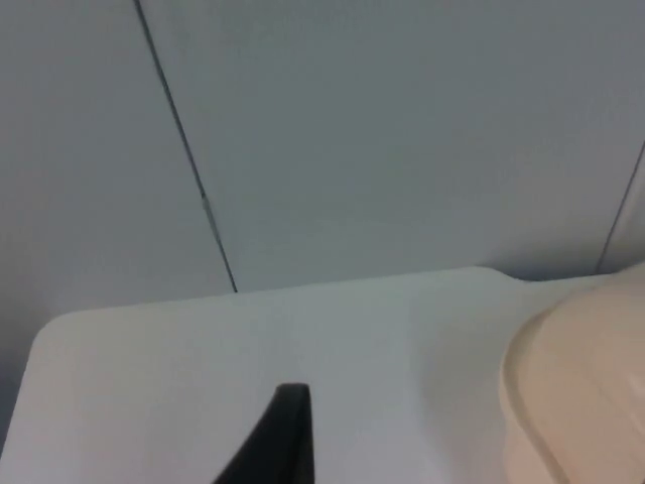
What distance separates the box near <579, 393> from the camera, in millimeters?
366
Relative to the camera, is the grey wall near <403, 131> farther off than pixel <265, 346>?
no
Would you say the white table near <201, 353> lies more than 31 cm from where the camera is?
yes
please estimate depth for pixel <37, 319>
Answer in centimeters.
68.3
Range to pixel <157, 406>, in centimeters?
59.4
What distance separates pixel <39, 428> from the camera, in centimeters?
59.0
